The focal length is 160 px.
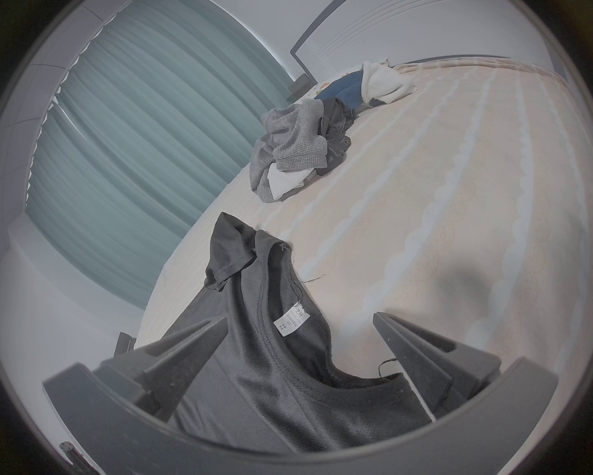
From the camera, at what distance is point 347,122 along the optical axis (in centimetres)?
33.4

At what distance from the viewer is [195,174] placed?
1.218 metres

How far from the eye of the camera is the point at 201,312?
25.2 cm

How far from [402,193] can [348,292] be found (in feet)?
0.368

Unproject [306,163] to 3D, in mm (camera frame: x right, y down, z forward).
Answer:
(17, -115, 236)

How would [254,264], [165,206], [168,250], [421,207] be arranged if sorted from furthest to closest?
1. [168,250]
2. [165,206]
3. [254,264]
4. [421,207]

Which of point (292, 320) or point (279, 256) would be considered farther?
point (279, 256)

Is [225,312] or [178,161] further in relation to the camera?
[178,161]

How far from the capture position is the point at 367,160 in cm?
21.2

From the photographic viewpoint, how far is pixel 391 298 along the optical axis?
0.099 meters

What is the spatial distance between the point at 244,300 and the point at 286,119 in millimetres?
304

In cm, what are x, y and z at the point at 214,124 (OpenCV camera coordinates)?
(-68.0, -94.5, 107.7)

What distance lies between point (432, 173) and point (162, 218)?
1.838 m

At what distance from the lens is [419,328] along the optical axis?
0.060 metres

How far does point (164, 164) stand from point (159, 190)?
0.790 ft

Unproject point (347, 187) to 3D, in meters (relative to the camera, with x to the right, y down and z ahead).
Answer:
(0.069, -0.066, 0.203)

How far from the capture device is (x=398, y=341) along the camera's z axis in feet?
0.208

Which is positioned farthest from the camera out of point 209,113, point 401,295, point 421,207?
point 209,113

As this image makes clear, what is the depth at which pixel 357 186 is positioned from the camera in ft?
0.630

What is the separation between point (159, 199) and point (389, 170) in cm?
173.6

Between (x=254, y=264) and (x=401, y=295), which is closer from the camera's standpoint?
(x=401, y=295)

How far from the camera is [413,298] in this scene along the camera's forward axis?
0.089 m

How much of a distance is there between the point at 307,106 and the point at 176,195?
59.12 inches
